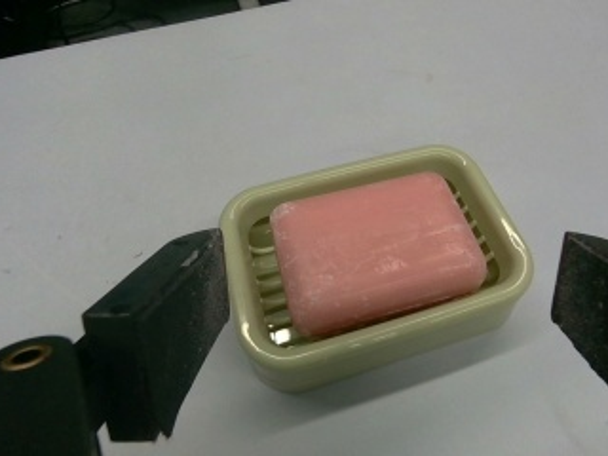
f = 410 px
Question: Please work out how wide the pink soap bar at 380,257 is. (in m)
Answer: approximately 0.053 m

